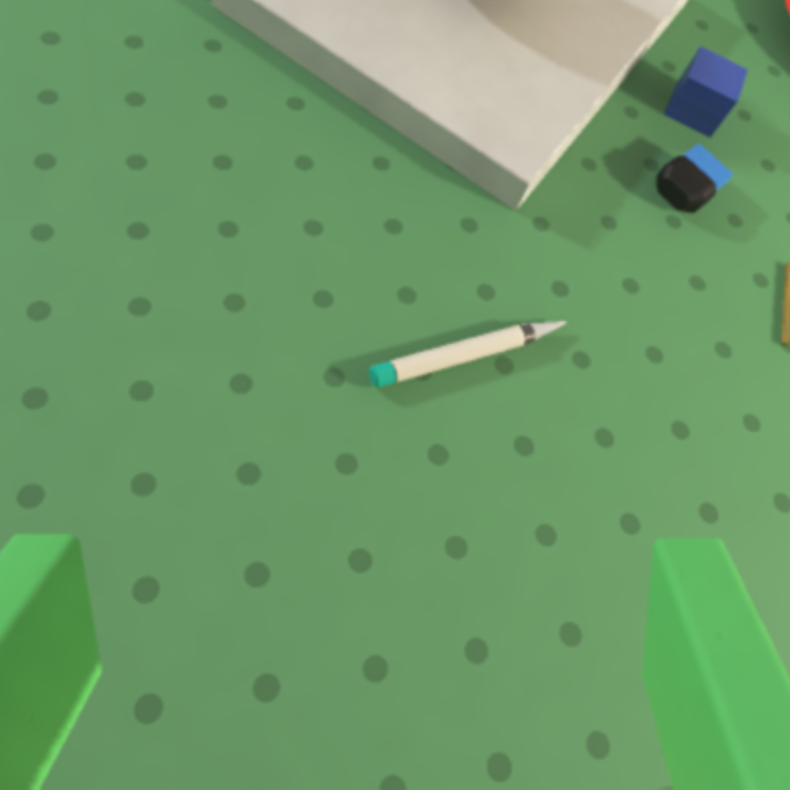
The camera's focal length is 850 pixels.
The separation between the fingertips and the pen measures 9.3 inches.
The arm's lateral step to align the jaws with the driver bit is 6.4 inches right.
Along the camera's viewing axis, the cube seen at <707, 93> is 16.7 inches out.
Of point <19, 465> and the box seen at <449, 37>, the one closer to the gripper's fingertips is point <19, 465>.
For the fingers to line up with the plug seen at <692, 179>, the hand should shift 4.8 inches right.
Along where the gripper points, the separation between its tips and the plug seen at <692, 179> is 12.6 inches.
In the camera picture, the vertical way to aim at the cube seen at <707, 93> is up.
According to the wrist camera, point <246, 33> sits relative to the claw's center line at 2.0 inches up.
